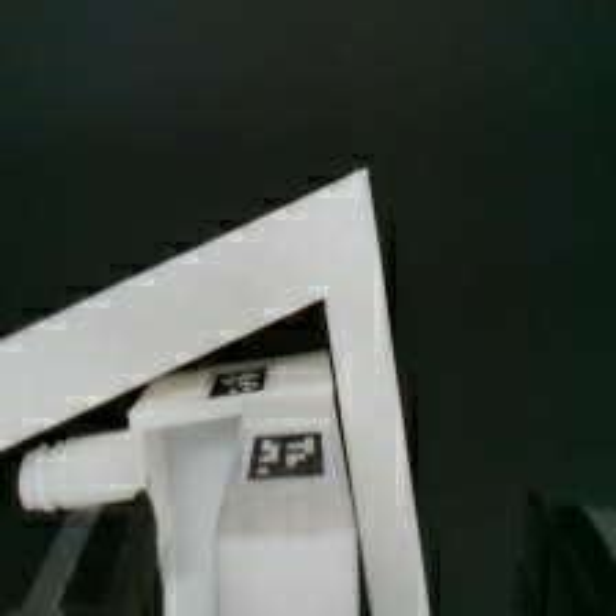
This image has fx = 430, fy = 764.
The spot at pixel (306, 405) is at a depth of 14 cm.
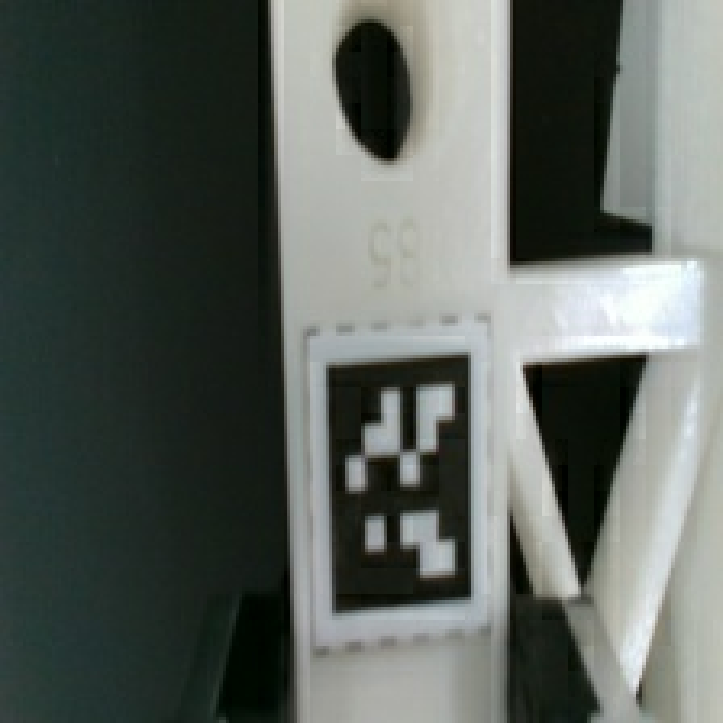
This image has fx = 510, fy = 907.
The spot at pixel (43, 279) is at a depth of 11 cm.
